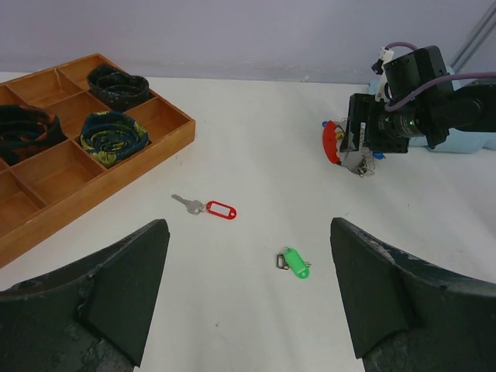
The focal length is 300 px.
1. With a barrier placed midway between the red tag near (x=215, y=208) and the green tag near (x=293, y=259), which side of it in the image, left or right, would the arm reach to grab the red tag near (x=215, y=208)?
left
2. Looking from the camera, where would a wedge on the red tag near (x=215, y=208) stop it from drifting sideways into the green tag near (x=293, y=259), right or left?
right
